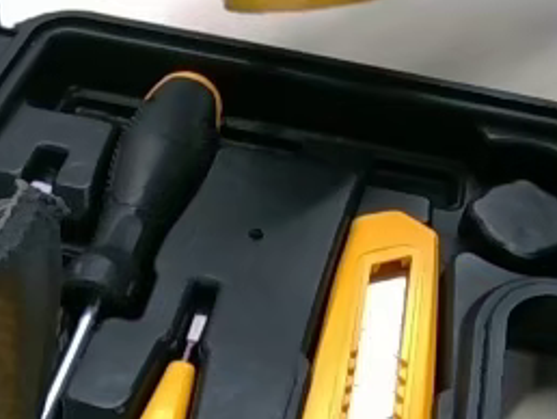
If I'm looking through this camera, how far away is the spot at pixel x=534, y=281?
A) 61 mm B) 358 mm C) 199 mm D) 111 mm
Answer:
C) 199 mm
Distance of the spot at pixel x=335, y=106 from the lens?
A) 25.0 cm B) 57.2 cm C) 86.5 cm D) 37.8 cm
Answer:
A) 25.0 cm
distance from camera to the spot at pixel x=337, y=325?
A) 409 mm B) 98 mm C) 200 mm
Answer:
C) 200 mm
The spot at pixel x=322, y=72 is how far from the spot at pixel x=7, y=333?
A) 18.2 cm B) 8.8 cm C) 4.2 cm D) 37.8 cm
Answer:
A) 18.2 cm
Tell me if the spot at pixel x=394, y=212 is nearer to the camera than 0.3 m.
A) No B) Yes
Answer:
B) Yes
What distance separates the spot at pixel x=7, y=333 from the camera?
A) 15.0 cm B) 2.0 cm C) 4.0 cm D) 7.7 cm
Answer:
D) 7.7 cm
